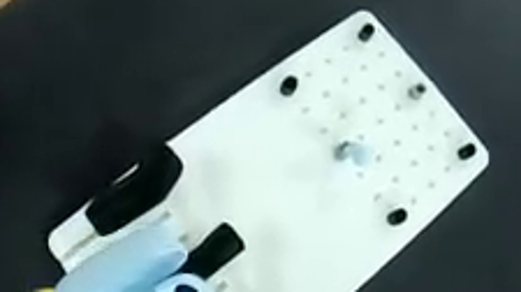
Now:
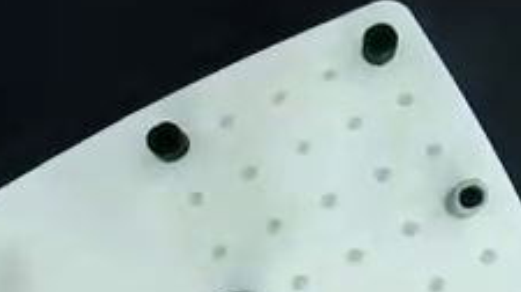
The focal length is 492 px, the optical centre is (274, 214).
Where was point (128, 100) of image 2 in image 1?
[251, 71]
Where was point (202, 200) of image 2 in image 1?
[312, 109]
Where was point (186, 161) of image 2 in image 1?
[298, 94]
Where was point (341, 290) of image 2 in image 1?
[382, 136]
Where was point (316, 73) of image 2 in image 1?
[343, 48]
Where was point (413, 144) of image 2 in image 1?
[392, 73]
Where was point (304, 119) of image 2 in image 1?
[345, 68]
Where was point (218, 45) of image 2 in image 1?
[289, 39]
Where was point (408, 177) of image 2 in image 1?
[394, 86]
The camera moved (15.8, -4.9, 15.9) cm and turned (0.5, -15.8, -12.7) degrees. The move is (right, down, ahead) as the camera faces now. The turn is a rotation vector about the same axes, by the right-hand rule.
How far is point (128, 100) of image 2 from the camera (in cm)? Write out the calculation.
Match in image 1: (251, 71)
Lens distortion: too large to triangulate
Depth by eye: about 18.1 cm
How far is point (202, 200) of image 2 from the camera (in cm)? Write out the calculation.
Match in image 1: (312, 109)
Lens distortion: small
With the camera's turn undone = (312, 109) rotated by (-0.5, 15.8, 12.7) degrees = (478, 134)
Parallax in x = 478 - 202 = 276 px
Pixels from centre = 478 - 274 = 204 px
Depth = (focal length * move right - pixels from centre * move ahead) / parallax = (492 * 15.8 - 204 * 15.9) / 276 = (7773.6 - 3243.6) / 276 = 4530 / 276 = 16.4 cm
